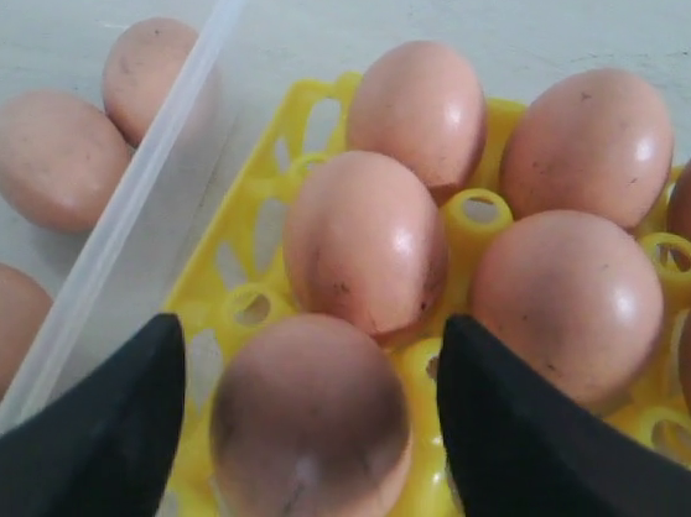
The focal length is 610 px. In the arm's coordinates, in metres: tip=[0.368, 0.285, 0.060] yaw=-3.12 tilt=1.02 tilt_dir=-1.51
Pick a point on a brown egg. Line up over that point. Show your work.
Brown egg: pixel (310, 417)
Spot straight below the gripper: (314, 355)
Gap right in the image ≈ 0.000 m
Gap up in the image ≈ -0.014 m
Image right, in the arm's axes = (cos(yaw), sin(yaw)) = (cos(-3.12), sin(-3.12)) = (-1.000, -0.022)
Image up, in the arm's axes = (-sin(yaw), cos(yaw)) = (0.022, -1.000)
Move = gap right × image right + gap up × image up = 0.000 × (-1.000, -0.022) + (-0.014) × (0.022, -1.000) = (0.000, 0.014) m
Target = tip + move = (0.368, 0.285) + (0.000, 0.014) = (0.368, 0.299) m
Distance to move = √(0.000² + 0.014²) = 0.014 m
Lined up already (within 0.02 m)? 0.014 < 0.02, so yes
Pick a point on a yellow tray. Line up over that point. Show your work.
Yellow tray: pixel (250, 307)
Spot straight below the gripper: (314, 355)
Gap right in the image ≈ -0.017 m
Gap up in the image ≈ 0.020 m
Image right, in the arm's axes = (cos(yaw), sin(yaw)) = (cos(-3.12), sin(-3.12)) = (-1.000, -0.022)
Image up, in the arm's axes = (-sin(yaw), cos(yaw)) = (0.022, -1.000)
Move = gap right × image right + gap up × image up = -0.017 × (-1.000, -0.022) + 0.020 × (0.022, -1.000) = (0.017, -0.020) m
Target = tip + move = (0.368, 0.285) + (0.017, -0.020) = (0.385, 0.265) m
Distance to move = √(0.017² + (-0.020)²) = 0.026 m
Lined up already (within 0.02 m)? 0.026 ≥ 0.02, so no
